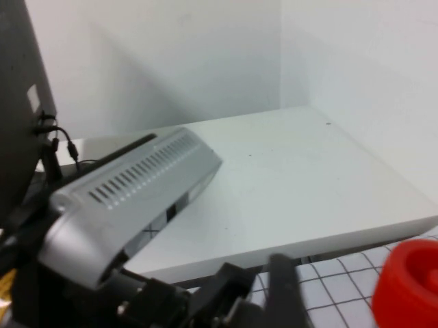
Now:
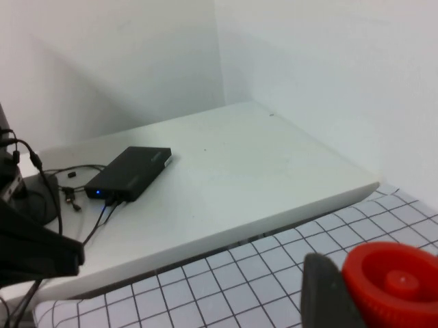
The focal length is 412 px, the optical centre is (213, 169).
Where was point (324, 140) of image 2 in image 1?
[385, 158]
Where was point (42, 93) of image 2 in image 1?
[95, 81]
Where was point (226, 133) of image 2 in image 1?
[275, 139]
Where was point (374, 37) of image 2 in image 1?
out of view
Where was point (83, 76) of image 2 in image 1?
[136, 66]
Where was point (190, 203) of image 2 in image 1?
[225, 213]
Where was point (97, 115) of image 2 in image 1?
[146, 108]
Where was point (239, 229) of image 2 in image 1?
[274, 251]
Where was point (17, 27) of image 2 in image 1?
[75, 12]
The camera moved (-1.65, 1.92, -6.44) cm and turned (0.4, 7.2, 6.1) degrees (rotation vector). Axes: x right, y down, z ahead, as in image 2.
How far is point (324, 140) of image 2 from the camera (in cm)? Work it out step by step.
Same point in image 1: (385, 158)
Lens distortion: small
Corrected for the turn = (385, 158) rotated by (-0.4, -7.2, -6.1) degrees = (325, 147)
Shift in y = 147 - 140 = 7 px, too small to triangulate
Depth ≈ 88.2 cm
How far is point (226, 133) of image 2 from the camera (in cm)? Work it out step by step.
Same point in image 1: (275, 139)
Lens distortion: small
Corrected for the turn = (275, 139) rotated by (-0.4, -7.2, -6.1) degrees = (220, 139)
Shift in x = 220 - 226 = -6 px, too small to triangulate
Depth ≈ 102.0 cm
